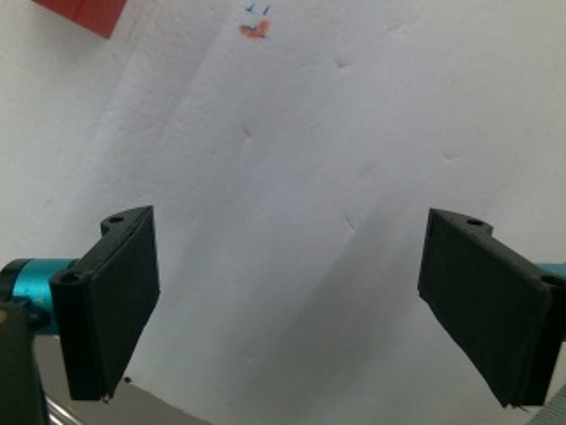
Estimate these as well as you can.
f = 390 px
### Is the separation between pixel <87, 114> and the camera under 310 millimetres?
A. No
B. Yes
B

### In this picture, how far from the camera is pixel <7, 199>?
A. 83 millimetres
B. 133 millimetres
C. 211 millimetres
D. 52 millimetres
B

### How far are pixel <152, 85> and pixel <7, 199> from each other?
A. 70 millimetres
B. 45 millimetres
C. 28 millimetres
A

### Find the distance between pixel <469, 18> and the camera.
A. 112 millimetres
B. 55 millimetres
A

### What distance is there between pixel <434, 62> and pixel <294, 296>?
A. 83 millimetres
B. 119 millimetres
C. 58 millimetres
A

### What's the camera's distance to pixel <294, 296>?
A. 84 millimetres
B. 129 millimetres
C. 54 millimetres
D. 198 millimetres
B

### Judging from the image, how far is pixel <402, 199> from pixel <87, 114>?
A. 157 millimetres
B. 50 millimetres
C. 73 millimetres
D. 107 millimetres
D

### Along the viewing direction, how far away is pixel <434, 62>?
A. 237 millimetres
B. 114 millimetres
B

